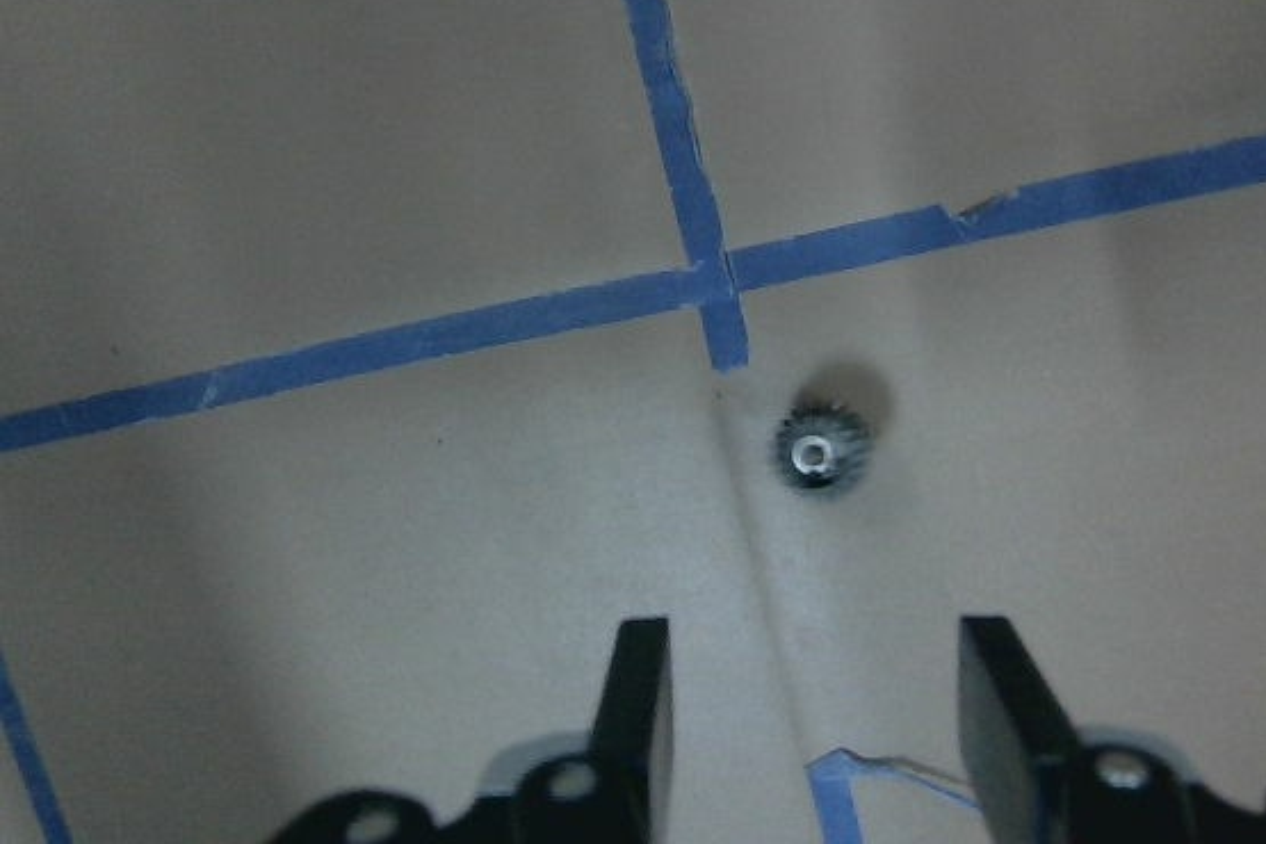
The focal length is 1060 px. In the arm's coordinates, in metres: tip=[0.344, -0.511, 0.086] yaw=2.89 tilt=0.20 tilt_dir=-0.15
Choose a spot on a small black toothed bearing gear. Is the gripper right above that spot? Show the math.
Small black toothed bearing gear: at (824, 439)
Where the gripper would land: (861, 489)
Offset right in the picture: about -0.008 m
Offset up in the picture: about 0.012 m
Picture right, in the arm's axes = (cos(yaw), sin(yaw)) = (cos(2.89), sin(2.89)) = (-0.969, 0.249)
Picture up, in the arm's axes = (-sin(yaw), cos(yaw)) = (-0.249, -0.969)
Move = offset right * picture right + offset up * picture up = -0.008 * (-0.969, 0.249) + 0.012 * (-0.249, -0.969) = (0.005, -0.014) m
Goal = tip + move = (0.344, -0.511) + (0.005, -0.014) = (0.349, -0.525) m
Distance to move = sqrt(0.005^2 + (-0.014)^2) = 0.015 m
Lined up (within 0.02 m)? 0.015 < 0.02, so yes
